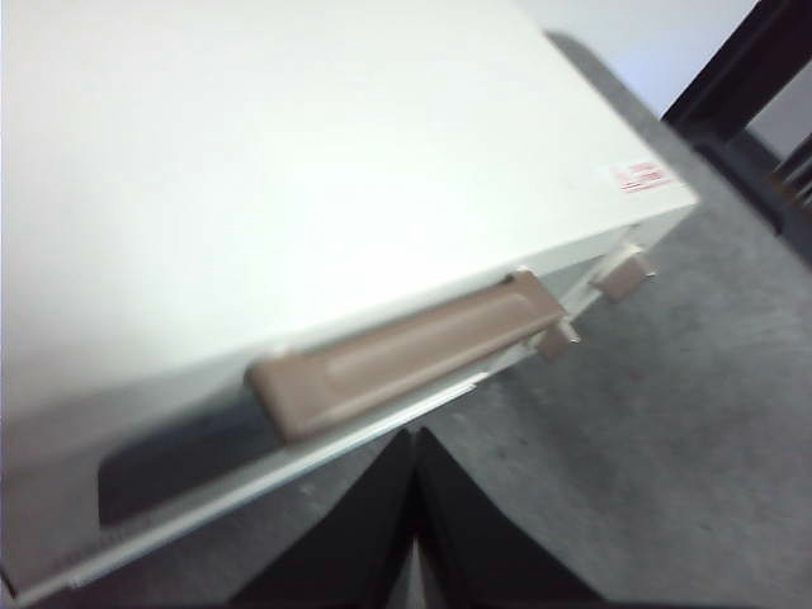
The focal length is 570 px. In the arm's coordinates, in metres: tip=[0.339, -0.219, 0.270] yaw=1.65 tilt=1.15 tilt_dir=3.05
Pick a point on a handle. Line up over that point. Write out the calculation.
Handle: at (407, 350)
Going straight down, the gripper lands at: (367, 516)
Gap right in the picture ≈ 0.013 m
Gap up in the picture ≈ 0.065 m
Picture right, in the arm's axes = (cos(yaw), sin(yaw)) = (cos(1.65), sin(1.65)) = (-0.079, 0.997)
Picture up, in the arm's axes = (-sin(yaw), cos(yaw)) = (-0.997, -0.079)
Move = gap right * picture right + gap up * picture up = 0.013 * (-0.079, 0.997) + 0.065 * (-0.997, -0.079) = (-0.066, 0.008) m
New position = tip + move = (0.339, -0.219) + (-0.066, 0.008) = (0.273, -0.211) m
Length of the move = sqrt((-0.066)^2 + 0.008^2) = 0.066 m
Already lined up (within 0.02 m)? 0.066 >= 0.02, so no
